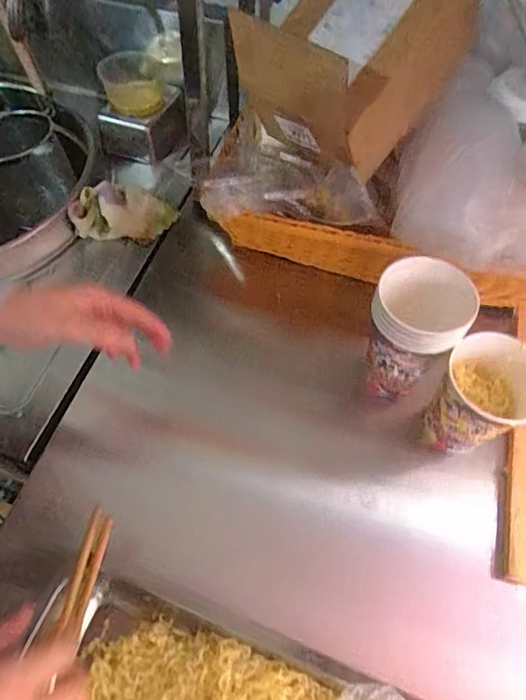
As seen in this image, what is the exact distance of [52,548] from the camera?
1.790ft

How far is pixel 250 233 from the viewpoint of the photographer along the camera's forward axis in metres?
0.56

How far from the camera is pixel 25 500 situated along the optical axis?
0.56 metres

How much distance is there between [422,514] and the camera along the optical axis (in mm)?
1935

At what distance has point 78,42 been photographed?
2.365 ft

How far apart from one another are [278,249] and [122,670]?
0.45 metres

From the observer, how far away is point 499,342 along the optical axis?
1.383 ft

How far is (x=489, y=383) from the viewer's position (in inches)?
17.17

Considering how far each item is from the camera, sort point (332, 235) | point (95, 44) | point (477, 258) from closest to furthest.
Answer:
point (477, 258)
point (332, 235)
point (95, 44)

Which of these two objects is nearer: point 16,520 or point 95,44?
point 16,520

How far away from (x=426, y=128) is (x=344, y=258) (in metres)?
0.20

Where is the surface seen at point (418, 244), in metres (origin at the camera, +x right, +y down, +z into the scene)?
(0.167, -0.114, 0.503)

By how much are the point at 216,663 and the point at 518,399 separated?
33.4 centimetres

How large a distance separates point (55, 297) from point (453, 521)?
1.89 meters

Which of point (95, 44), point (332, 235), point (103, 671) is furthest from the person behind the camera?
point (95, 44)

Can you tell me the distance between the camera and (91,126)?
0.70 meters

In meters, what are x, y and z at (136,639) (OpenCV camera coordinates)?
(-0.100, 0.230, 0.371)

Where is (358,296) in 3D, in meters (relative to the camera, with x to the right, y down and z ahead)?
(0.123, -0.069, 0.605)

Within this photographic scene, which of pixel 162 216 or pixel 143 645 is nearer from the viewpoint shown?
pixel 143 645

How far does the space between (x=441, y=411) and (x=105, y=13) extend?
729mm

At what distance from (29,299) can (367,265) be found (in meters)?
0.37

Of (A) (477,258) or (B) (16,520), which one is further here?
(B) (16,520)

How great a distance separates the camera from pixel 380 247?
518mm
